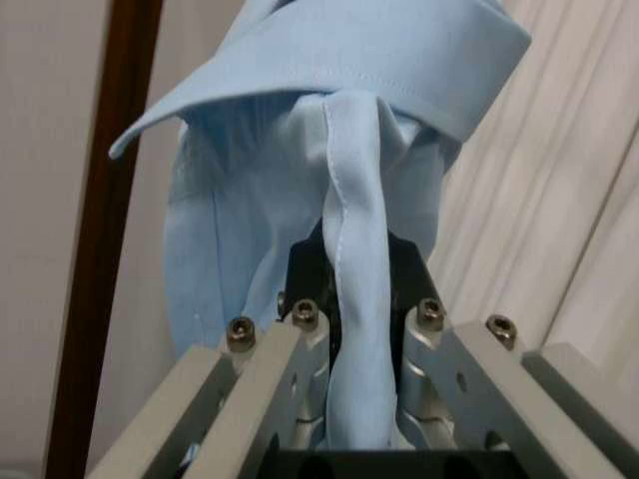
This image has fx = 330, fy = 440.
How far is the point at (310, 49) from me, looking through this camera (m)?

0.123m.

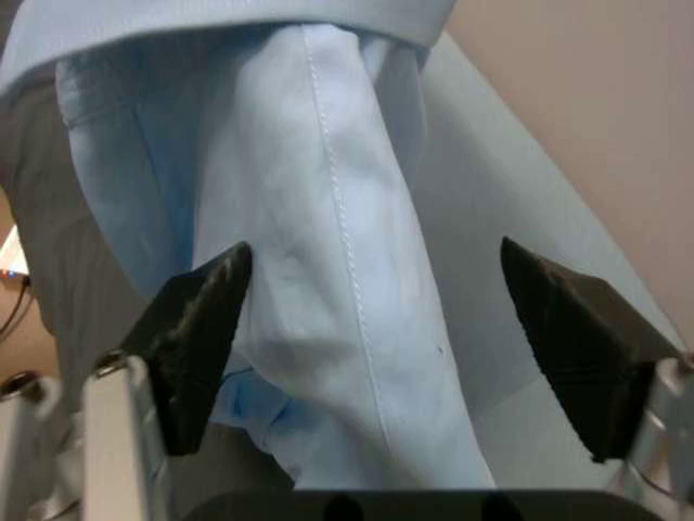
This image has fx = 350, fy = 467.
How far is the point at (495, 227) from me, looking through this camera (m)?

0.607m.

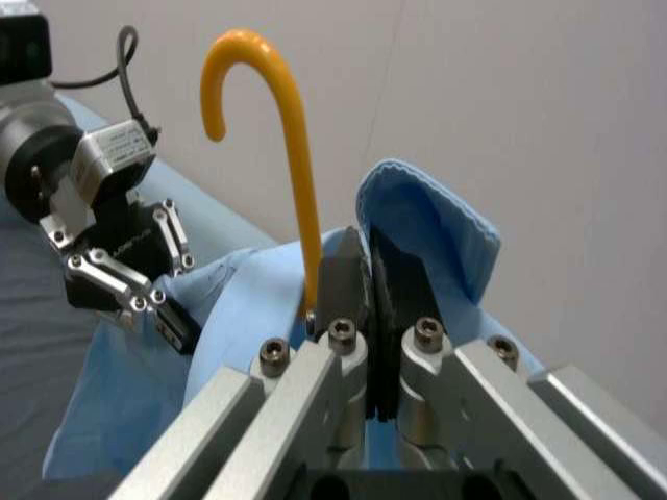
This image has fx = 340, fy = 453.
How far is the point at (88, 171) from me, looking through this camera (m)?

0.258m.

